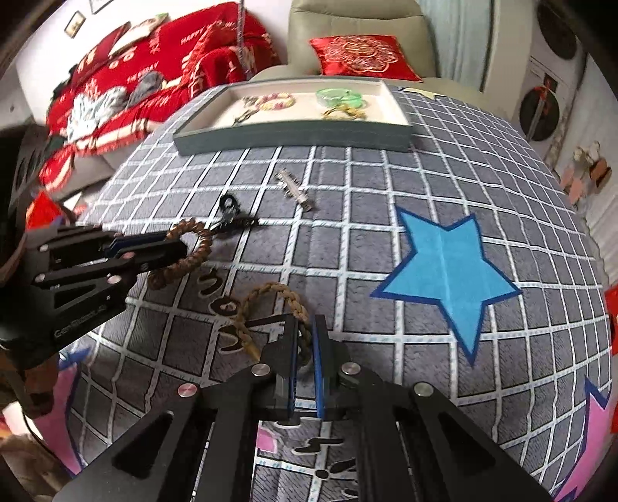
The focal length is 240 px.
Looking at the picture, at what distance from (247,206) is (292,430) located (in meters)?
0.18

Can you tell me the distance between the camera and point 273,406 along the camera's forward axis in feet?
0.20

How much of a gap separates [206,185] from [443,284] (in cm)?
23.6

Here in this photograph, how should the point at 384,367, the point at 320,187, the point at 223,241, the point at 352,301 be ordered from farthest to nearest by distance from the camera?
the point at 320,187
the point at 223,241
the point at 352,301
the point at 384,367

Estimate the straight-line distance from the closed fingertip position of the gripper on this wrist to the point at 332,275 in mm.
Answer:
46

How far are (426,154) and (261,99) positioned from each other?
0.28m

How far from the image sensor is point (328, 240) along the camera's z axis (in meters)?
0.17

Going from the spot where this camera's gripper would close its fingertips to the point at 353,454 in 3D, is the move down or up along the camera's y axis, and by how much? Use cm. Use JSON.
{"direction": "down", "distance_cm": 7.0}

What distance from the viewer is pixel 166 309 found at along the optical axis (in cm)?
15.5

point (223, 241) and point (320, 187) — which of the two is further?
point (320, 187)

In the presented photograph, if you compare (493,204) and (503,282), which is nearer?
(503,282)

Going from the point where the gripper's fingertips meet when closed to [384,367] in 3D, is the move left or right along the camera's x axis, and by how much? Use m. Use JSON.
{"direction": "right", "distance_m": 0.047}

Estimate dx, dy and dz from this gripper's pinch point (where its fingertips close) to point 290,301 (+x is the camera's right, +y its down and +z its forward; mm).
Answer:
(-9, -13, 19)

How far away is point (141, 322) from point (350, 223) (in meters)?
0.18

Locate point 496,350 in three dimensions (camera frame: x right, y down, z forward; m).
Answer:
(0.136, 0.061, 0.117)

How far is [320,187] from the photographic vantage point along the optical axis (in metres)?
0.21

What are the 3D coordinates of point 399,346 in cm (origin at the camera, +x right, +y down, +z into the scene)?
(5.9, 5.0, 13.1)

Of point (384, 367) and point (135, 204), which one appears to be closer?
point (384, 367)

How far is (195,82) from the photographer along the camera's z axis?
2.235 ft

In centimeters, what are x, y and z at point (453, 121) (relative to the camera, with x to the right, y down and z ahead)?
(25.4, -23.9, 28.7)

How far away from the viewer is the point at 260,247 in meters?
0.18

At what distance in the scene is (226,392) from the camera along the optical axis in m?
0.06

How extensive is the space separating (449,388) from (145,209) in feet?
1.05

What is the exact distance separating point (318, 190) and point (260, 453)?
20.5 centimetres

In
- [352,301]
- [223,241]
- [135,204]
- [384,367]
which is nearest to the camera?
[384,367]

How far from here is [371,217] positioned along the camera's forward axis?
0.18m

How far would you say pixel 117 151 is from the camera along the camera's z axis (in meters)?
0.94
